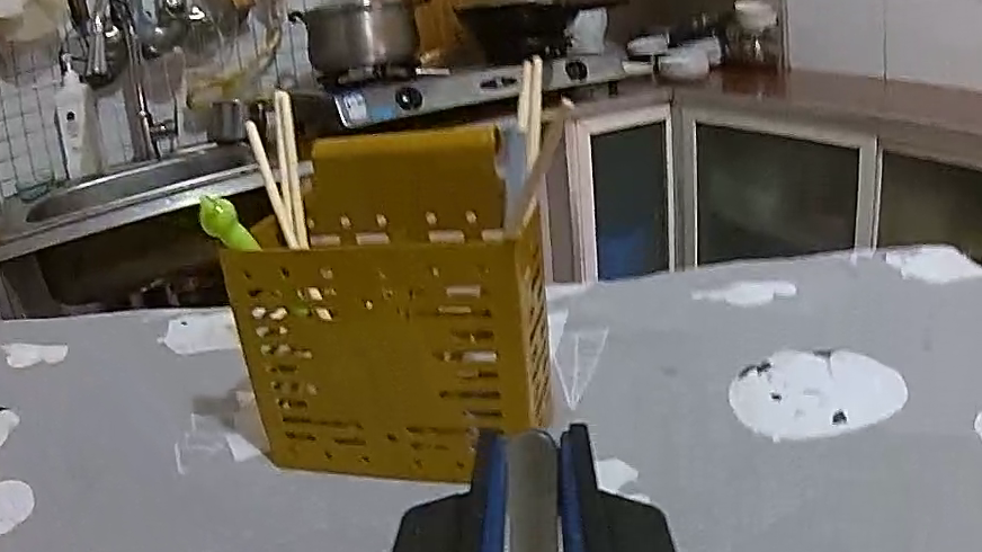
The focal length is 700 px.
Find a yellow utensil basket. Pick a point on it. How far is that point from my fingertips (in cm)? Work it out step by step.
Where the fingertips would meet: pixel (534, 456), depth ≈ 12.9 cm
Yellow utensil basket: pixel (391, 340), depth ≈ 32.1 cm
Ahead = object depth - fingertip depth = 32.1 - 12.9 = 19.2 cm
Right of the fingertips ≈ -6.6 cm
Down from the fingertips ≈ -0.1 cm
Distance = sqrt(ahead^2 + right^2 + down^2) = sqrt(19.2^2 + (-6.6)^2 + (-0.1)^2) = 20.3 cm
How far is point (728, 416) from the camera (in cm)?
37.3
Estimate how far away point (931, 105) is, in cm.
126.4
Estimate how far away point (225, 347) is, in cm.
48.8
